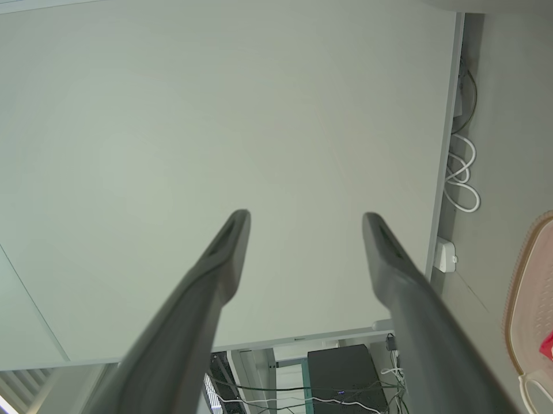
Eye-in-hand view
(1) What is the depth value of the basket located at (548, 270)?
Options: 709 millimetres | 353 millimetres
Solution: 353 millimetres
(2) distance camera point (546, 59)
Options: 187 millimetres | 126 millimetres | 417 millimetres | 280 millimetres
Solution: 417 millimetres
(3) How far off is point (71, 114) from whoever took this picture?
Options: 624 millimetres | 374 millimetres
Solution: 624 millimetres
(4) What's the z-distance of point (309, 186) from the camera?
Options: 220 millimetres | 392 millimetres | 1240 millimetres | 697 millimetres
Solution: 697 millimetres
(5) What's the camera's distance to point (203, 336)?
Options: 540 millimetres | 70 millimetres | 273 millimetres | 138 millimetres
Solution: 70 millimetres
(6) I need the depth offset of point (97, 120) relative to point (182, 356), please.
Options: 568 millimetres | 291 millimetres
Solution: 568 millimetres
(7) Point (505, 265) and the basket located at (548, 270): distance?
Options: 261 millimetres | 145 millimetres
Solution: 261 millimetres
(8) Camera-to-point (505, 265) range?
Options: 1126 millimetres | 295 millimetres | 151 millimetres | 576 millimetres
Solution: 576 millimetres
